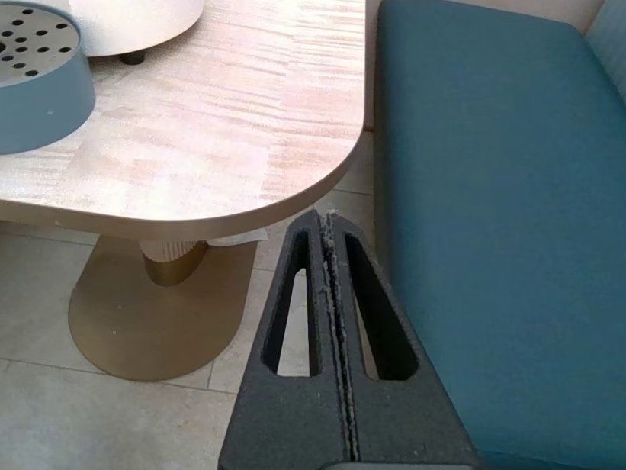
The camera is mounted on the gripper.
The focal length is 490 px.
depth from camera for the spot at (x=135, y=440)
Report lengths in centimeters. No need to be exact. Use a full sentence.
Seen from the camera, the spot at (x=135, y=440) lies at a depth of 88 centimetres.
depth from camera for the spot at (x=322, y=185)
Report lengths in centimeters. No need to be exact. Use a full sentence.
Seen from the camera, the spot at (x=322, y=185) lies at a depth of 34 centimetres.
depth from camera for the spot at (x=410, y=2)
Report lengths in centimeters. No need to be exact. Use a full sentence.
Seen from the camera, the spot at (x=410, y=2) lies at a depth of 131 centimetres.
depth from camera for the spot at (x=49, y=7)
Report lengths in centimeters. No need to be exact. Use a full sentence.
Seen from the camera, the spot at (x=49, y=7) lies at a depth of 35 centimetres.
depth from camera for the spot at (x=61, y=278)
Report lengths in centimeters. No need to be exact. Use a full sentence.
Seen from the camera, the spot at (x=61, y=278) lies at a depth of 108 centimetres.
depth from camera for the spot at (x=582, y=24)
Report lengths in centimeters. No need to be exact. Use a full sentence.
Seen from the camera, the spot at (x=582, y=24) lies at a depth of 136 centimetres.
